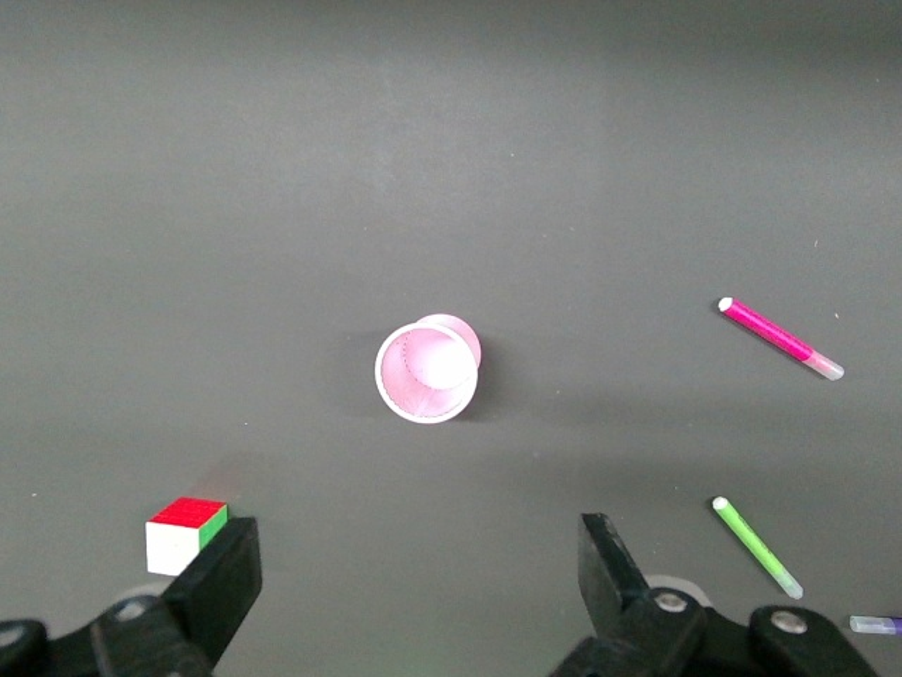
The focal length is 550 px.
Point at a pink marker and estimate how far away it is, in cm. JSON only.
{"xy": [734, 309], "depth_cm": 51.6}
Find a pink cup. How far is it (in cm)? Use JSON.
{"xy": [427, 363], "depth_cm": 56.6}
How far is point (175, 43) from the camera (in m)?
0.54
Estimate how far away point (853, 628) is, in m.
0.56
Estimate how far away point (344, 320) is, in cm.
57.4
